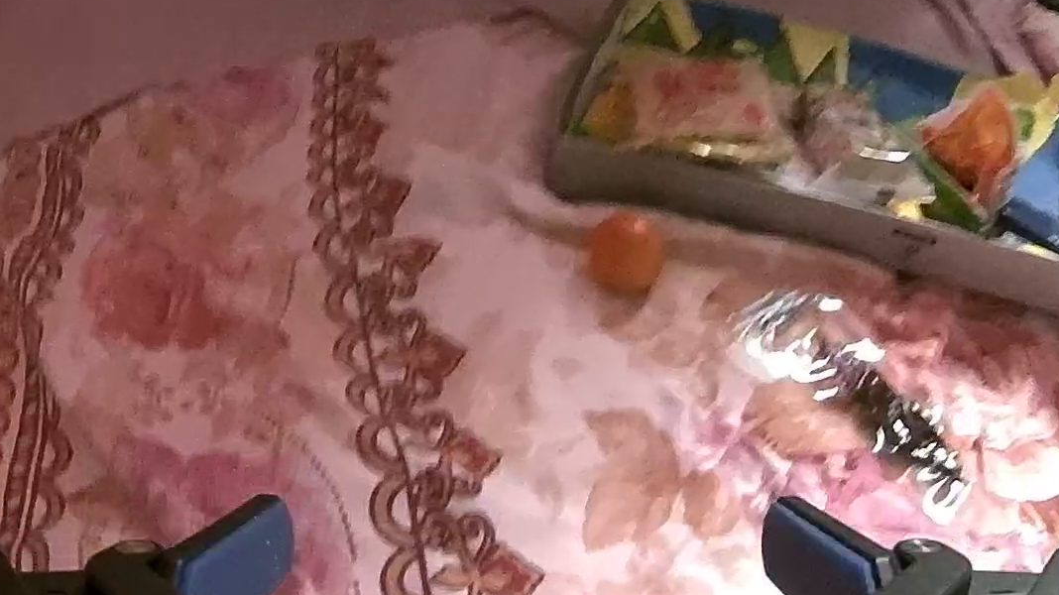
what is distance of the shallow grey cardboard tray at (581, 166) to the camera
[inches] 13.6 in or so.
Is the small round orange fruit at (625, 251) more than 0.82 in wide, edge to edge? yes
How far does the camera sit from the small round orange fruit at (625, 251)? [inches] 12.1 in from the camera.
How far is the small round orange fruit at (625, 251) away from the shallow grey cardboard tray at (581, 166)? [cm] Estimated: 6.0 cm.
